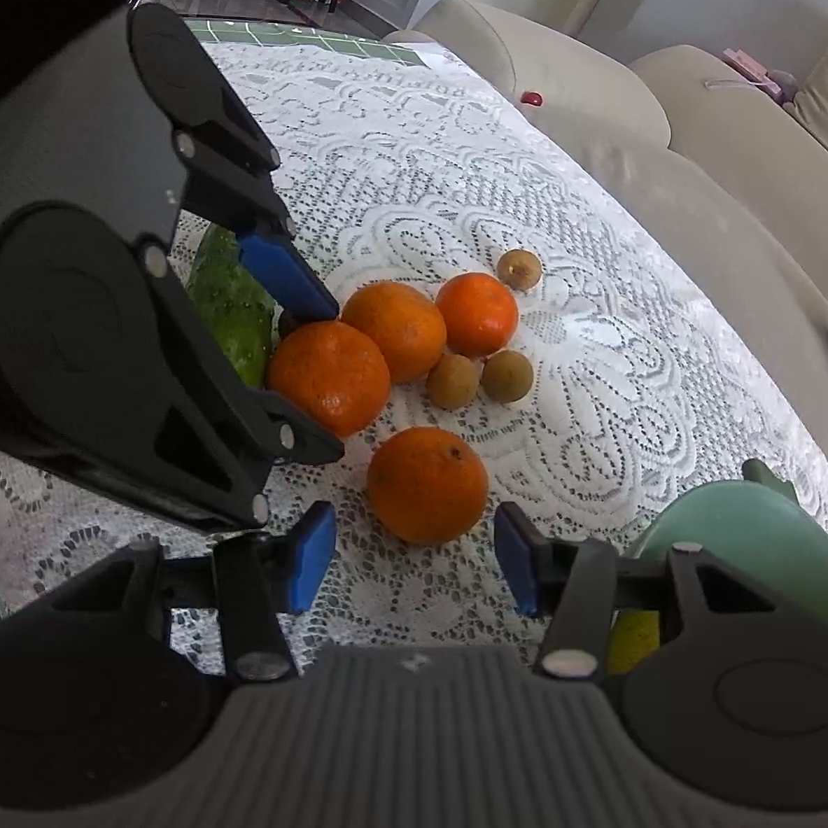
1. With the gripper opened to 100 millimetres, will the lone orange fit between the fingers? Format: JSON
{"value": true}
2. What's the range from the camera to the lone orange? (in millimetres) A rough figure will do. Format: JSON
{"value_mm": 180}
